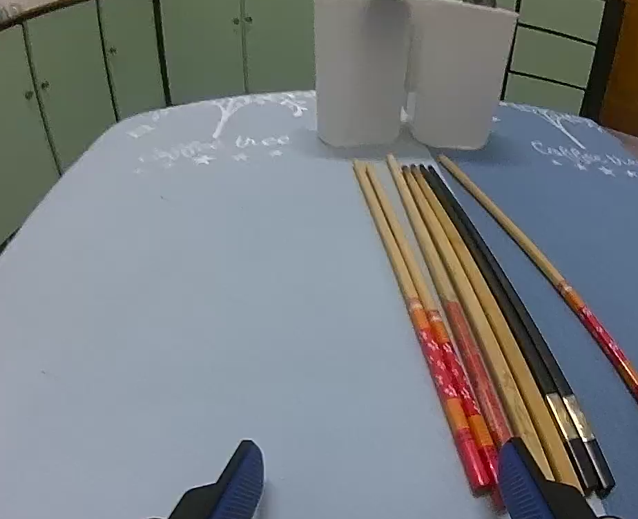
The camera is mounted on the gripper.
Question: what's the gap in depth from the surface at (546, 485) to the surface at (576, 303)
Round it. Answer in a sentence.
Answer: The surface at (576, 303) is farther by 10 centimeters.

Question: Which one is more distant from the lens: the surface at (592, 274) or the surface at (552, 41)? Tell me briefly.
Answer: The surface at (552, 41).

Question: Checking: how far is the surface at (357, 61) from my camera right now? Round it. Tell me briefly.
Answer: Roughly 29 centimeters.

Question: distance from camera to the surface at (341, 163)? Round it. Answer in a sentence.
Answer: The camera is 30 centimeters from the surface at (341, 163).

